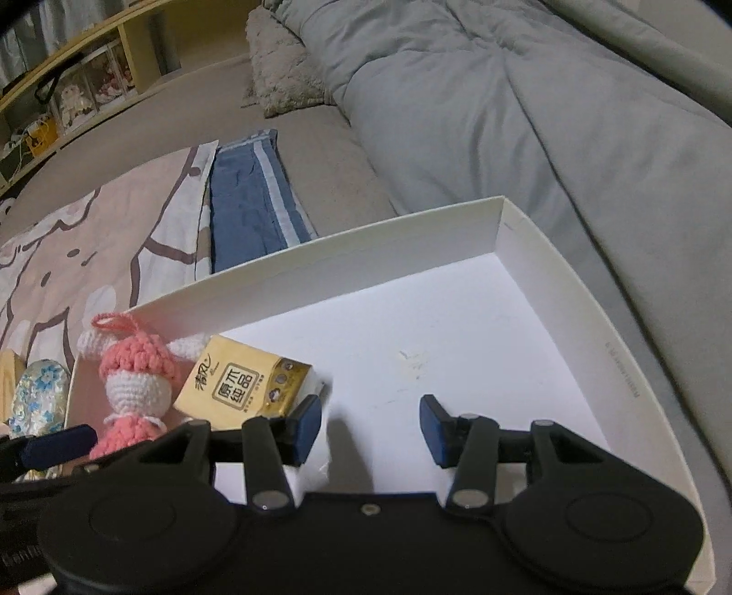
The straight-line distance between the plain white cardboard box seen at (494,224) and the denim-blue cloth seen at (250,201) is 23cm.
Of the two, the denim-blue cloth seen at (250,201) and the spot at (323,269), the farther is the denim-blue cloth seen at (250,201).
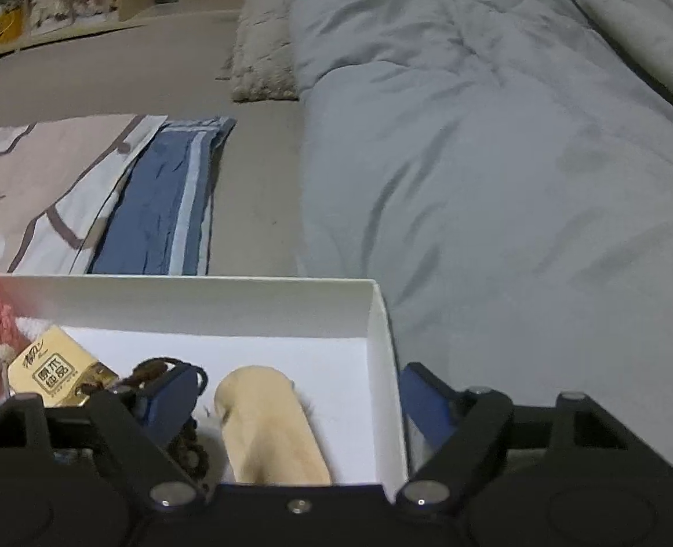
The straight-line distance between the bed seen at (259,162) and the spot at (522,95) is 30cm.
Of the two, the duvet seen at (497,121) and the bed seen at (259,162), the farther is the bed.
